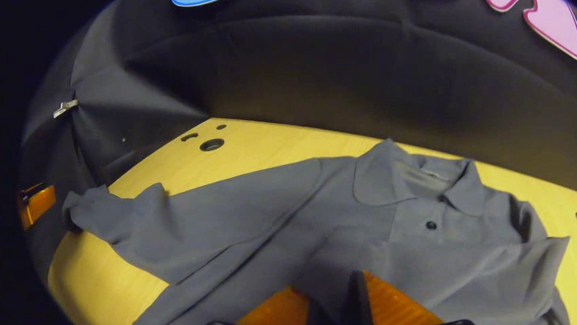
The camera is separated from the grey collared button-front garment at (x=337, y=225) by 231 mm.
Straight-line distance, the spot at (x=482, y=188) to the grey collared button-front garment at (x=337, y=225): 255 mm.
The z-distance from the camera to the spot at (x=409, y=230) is 209 mm.
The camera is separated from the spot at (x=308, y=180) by 307 mm.
